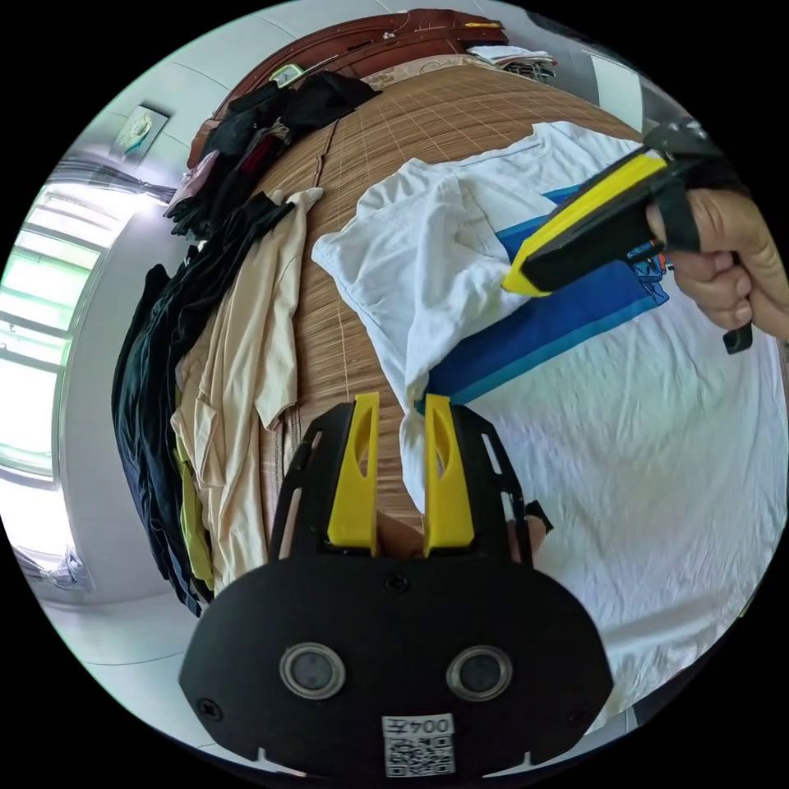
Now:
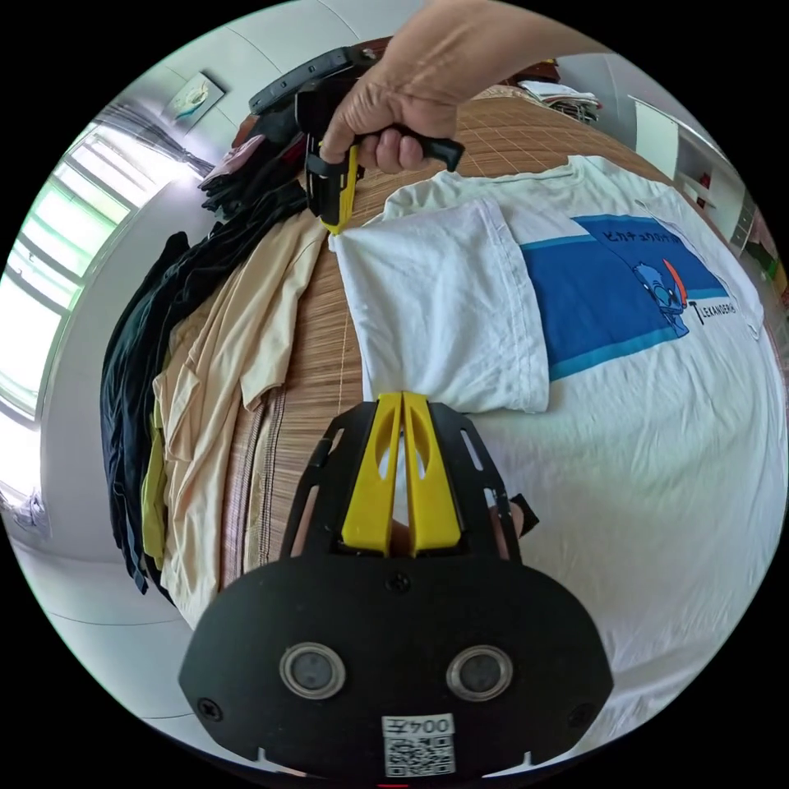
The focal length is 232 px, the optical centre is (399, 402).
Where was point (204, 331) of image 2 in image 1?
[209, 363]
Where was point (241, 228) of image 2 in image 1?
[218, 252]
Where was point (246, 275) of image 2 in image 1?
[237, 302]
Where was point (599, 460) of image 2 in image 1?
[586, 433]
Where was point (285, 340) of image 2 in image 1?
[289, 361]
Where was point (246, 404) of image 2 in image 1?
[266, 426]
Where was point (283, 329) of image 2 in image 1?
[285, 350]
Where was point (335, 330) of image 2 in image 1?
[334, 345]
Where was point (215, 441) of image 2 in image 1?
[244, 463]
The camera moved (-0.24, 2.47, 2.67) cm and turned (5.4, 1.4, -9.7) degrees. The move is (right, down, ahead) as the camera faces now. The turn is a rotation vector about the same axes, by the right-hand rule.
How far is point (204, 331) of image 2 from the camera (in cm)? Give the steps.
Same point in image 1: (209, 363)
Lens distortion: too large to triangulate
Depth: about 28.6 cm
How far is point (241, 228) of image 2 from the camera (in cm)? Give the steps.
Same point in image 1: (218, 252)
Lens distortion: too large to triangulate
Depth: about 40.2 cm
